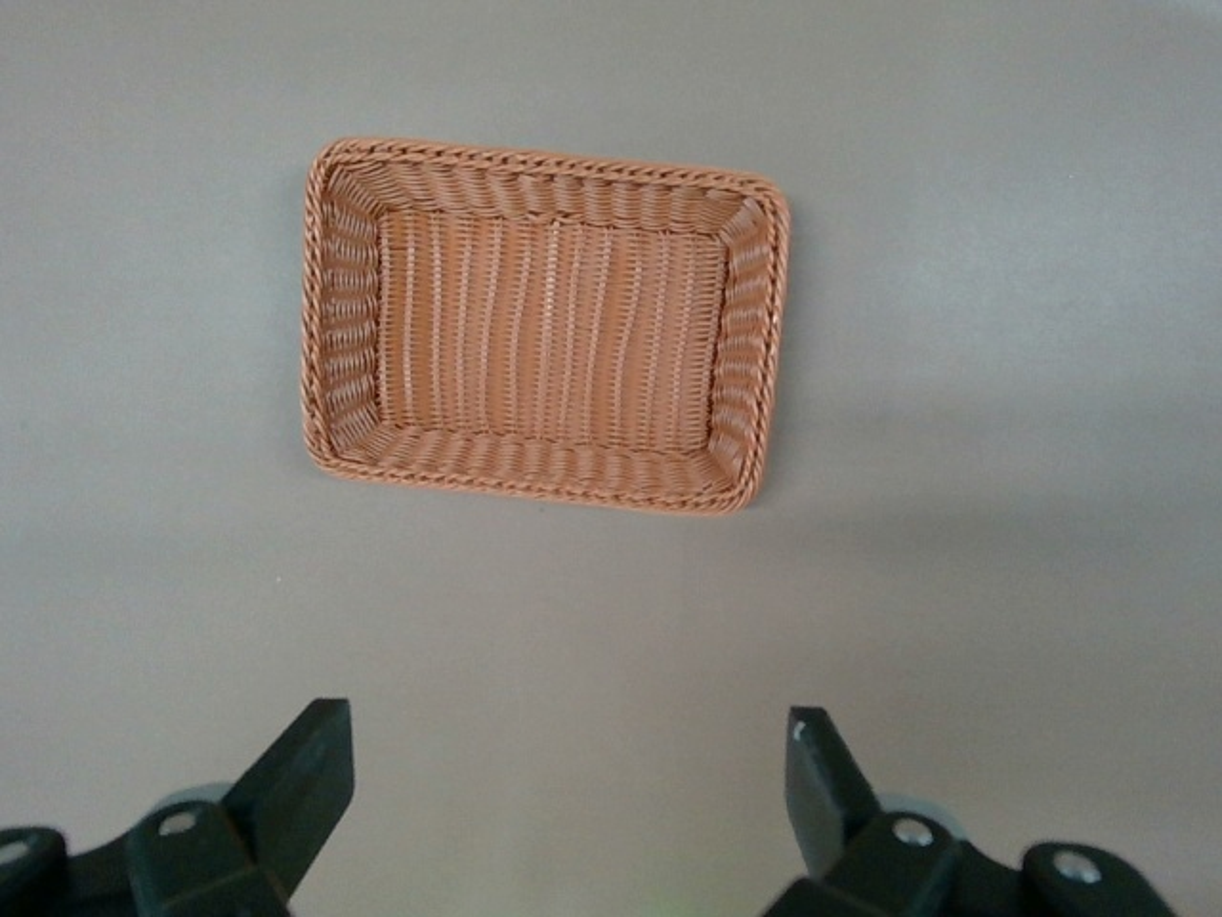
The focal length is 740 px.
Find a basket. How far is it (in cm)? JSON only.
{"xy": [548, 325], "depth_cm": 59.3}
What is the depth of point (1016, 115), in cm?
56.1
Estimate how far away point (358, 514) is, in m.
0.625
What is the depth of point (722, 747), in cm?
65.0
